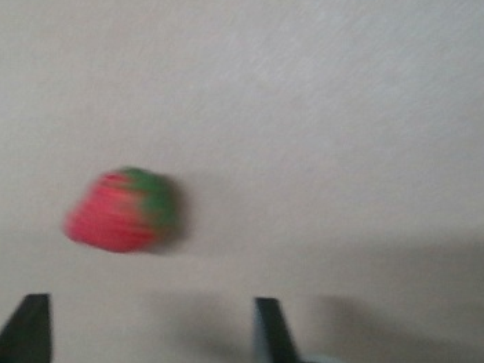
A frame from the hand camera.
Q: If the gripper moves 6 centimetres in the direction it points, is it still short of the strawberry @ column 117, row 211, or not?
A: nope
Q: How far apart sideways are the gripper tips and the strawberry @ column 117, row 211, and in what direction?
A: From here, 1.5 centimetres to the left.
